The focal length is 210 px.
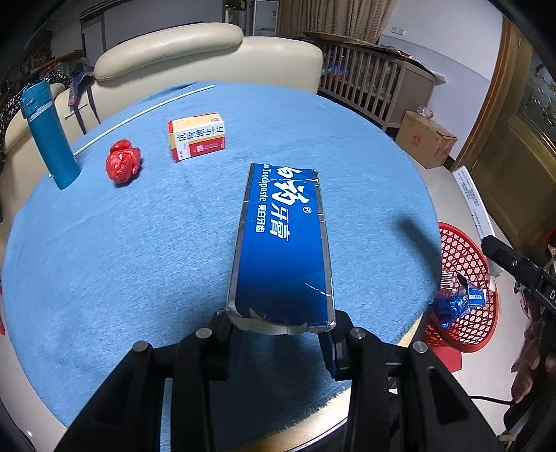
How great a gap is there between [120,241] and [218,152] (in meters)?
0.189

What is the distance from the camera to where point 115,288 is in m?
0.161

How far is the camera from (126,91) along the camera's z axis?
0.448 metres

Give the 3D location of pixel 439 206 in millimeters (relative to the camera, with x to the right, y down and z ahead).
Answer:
(1204, -241, 1241)

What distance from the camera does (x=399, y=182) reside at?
28.8 cm

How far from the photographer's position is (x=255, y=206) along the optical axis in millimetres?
98

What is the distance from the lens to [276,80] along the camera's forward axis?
662 millimetres

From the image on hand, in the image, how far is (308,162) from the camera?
0.953 feet

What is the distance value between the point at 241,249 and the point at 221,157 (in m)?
0.245

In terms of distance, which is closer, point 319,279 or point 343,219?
point 319,279

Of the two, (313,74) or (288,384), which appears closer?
(288,384)

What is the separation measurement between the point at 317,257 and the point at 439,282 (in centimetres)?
20.2

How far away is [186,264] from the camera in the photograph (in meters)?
0.185

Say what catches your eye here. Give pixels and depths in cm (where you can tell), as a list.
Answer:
- cream sofa (208,58)
- thin white rod (138,115): 41.3 cm
- crumpled red wrapper (123,165): 21.7 cm
- blue tablecloth (121,261): 17.8 cm
- small orange-and-white carton (196,140): 26.5 cm
- upright teal bottle (48,136)

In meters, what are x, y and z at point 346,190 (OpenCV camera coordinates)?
(0.089, -0.062, 0.260)

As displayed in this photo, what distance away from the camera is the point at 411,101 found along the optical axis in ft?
4.494

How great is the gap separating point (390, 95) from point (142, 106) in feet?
5.952

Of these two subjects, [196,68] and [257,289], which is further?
[196,68]
